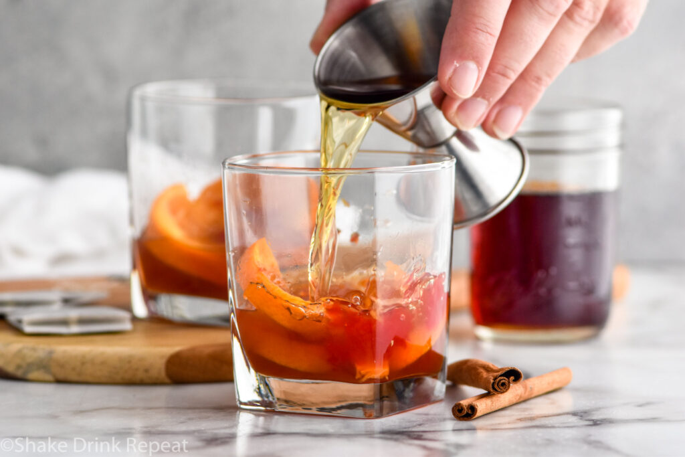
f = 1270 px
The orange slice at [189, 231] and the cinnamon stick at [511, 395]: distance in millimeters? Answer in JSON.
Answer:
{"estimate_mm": 175}
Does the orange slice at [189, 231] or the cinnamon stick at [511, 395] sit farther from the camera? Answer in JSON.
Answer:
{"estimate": "orange slice"}
